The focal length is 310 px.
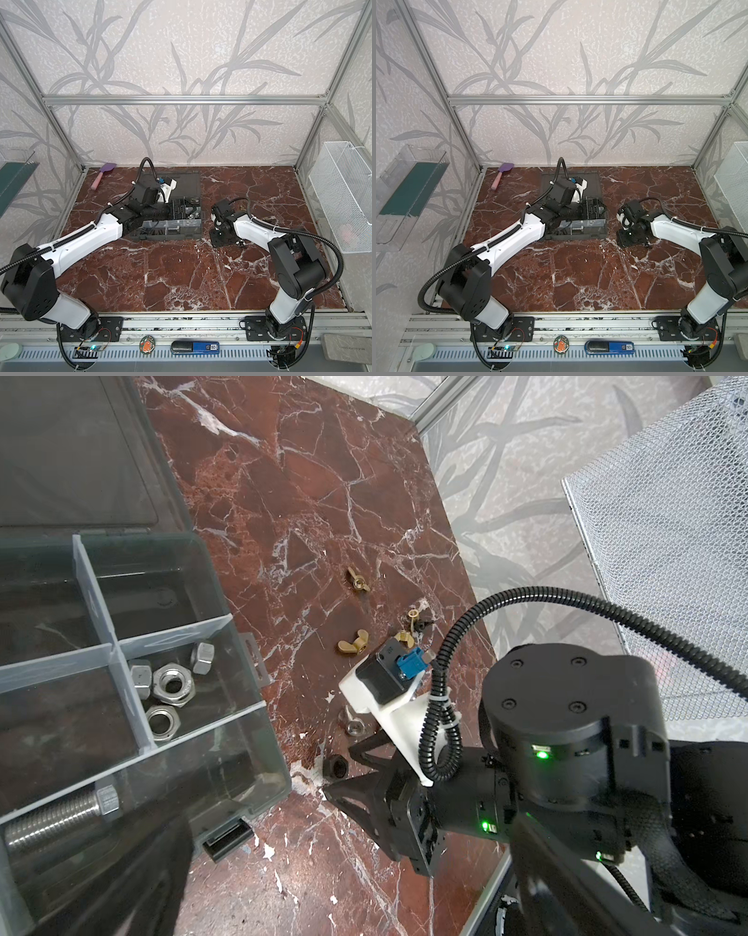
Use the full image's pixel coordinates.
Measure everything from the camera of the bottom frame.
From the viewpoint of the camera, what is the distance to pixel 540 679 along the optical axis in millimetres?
160

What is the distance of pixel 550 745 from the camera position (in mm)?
142

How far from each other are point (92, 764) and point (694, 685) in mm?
688

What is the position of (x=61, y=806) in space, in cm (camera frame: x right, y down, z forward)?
(-18.0, 8.1, 16.9)

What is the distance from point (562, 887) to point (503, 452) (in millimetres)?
673

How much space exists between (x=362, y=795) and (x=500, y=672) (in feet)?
0.43

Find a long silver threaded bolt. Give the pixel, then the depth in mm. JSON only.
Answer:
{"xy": [57, 820], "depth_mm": 167}

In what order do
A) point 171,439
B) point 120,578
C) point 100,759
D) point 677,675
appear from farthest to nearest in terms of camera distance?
point 677,675, point 171,439, point 120,578, point 100,759

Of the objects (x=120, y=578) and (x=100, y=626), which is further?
(x=120, y=578)

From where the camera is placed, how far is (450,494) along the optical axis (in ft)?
2.16

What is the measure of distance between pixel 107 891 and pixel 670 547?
0.65 meters

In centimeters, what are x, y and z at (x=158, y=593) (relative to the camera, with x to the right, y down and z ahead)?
(-17.4, -4.6, 24.1)

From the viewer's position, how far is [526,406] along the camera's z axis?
1.800ft

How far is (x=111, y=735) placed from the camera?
0.666 feet

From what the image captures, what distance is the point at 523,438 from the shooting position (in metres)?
0.56

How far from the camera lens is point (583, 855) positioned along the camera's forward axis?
0.602ft

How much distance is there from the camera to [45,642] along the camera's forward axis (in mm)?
190

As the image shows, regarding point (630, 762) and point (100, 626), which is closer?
point (630, 762)
